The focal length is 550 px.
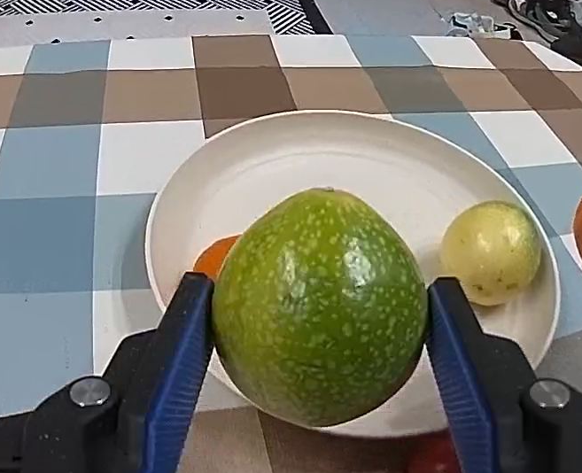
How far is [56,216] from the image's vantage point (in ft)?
1.02

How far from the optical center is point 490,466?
71 mm

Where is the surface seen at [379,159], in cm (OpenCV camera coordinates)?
(6.0, -5.2, 36.7)

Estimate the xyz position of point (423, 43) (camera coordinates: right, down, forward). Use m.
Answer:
(0.136, -0.195, 0.522)

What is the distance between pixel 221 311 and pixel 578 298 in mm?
283

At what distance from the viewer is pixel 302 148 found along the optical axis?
360 mm

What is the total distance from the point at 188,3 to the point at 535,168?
4.963 feet

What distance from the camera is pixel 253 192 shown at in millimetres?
336

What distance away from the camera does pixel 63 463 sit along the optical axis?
65 mm

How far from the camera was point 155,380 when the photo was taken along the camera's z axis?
0.09 m

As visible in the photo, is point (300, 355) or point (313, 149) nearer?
point (300, 355)

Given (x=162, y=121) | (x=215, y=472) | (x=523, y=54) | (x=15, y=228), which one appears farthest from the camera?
(x=523, y=54)

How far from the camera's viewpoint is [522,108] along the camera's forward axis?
46.2 centimetres

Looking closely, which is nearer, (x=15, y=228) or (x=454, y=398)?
(x=454, y=398)

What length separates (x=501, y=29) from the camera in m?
1.55

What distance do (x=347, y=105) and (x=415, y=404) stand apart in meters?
0.26

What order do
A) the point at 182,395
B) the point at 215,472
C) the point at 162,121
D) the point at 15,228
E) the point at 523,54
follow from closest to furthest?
the point at 182,395
the point at 215,472
the point at 15,228
the point at 162,121
the point at 523,54

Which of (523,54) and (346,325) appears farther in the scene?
(523,54)

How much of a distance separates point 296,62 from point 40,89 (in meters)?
0.22

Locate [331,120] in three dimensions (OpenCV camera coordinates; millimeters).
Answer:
(28, -78, 363)

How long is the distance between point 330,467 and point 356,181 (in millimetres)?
188

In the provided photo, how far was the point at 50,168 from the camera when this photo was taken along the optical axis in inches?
13.35

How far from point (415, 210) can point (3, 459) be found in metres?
0.30
